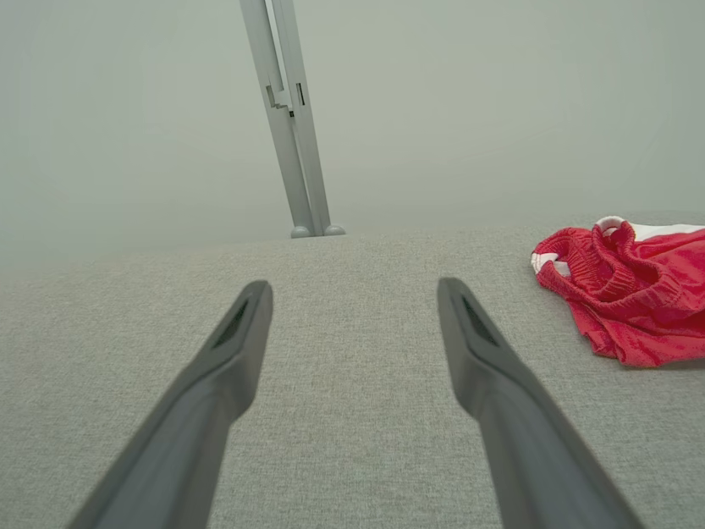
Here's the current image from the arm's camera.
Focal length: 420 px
Q1. What's the depth of point (628,168) in this frame? Answer in a sentence.
A1. It's roughly 698 mm from the lens.

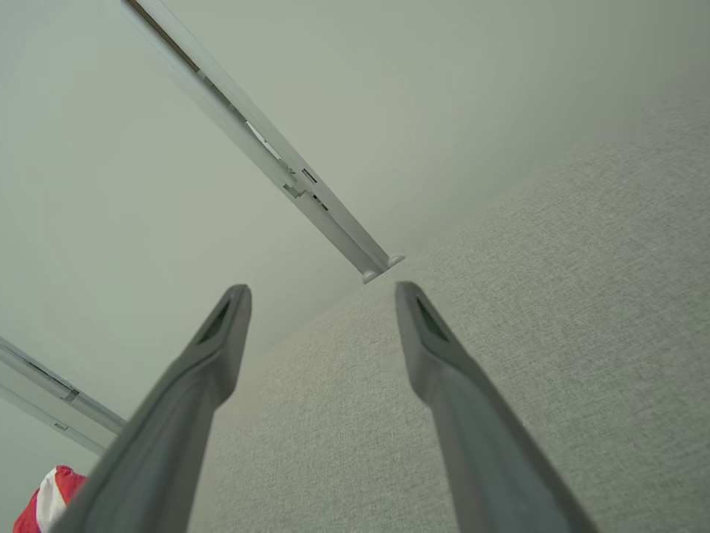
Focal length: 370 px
Q2. What's the depth of point (511,125) in this frame? Answer in a sentence.
A2. It's roughly 653 mm from the lens.

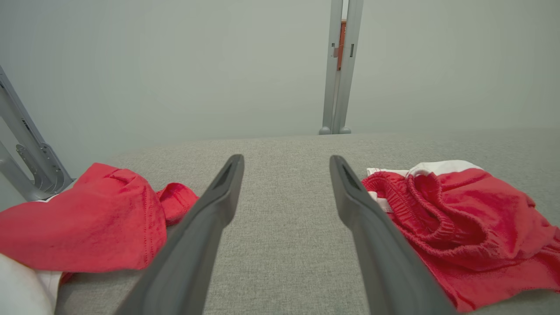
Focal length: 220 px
Q3. What's the depth of point (249,183) in this frame? Answer in a sentence.
A3. It's roughly 290 mm from the lens.

